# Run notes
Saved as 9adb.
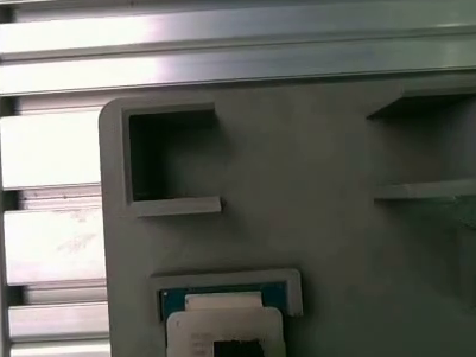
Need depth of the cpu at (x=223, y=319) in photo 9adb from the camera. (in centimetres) 17.2 cm
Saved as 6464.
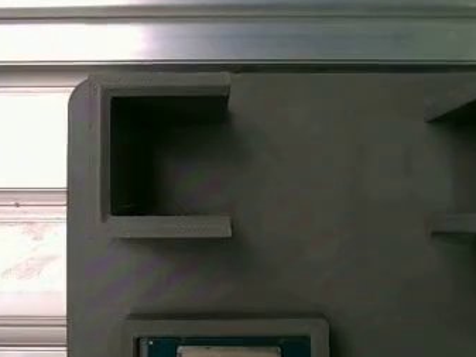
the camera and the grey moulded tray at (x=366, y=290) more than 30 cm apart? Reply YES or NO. NO
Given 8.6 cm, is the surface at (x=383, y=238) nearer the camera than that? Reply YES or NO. NO
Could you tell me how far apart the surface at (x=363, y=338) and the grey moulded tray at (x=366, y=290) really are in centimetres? 1.4 cm
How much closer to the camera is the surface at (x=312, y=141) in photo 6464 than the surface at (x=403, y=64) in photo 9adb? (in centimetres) 3.0 cm
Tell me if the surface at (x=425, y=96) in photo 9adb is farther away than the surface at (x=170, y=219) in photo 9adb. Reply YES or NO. NO
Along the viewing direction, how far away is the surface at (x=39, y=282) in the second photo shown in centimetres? 17.0 cm
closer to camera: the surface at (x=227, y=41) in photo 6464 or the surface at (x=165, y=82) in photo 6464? the surface at (x=165, y=82) in photo 6464
